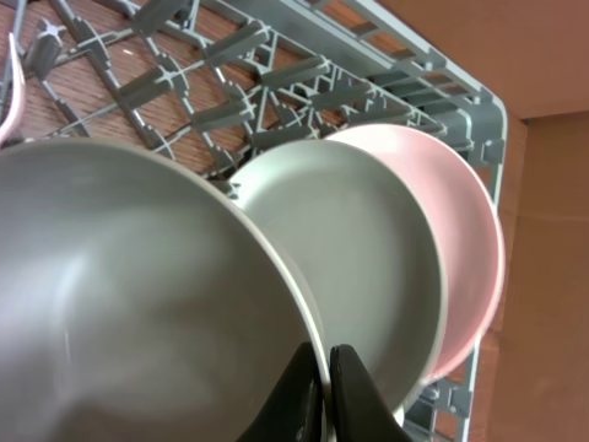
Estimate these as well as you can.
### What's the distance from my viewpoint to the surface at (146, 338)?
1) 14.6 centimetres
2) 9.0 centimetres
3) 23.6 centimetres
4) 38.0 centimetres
1

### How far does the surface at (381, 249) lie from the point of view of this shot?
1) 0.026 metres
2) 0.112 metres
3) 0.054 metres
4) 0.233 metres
4

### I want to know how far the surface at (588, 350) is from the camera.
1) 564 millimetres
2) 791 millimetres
1

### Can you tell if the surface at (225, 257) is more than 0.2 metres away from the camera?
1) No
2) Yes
1

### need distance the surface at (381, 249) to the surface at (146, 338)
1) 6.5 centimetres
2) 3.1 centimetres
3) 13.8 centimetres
3

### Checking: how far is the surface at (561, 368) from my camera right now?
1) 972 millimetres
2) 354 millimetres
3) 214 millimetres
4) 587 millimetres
4

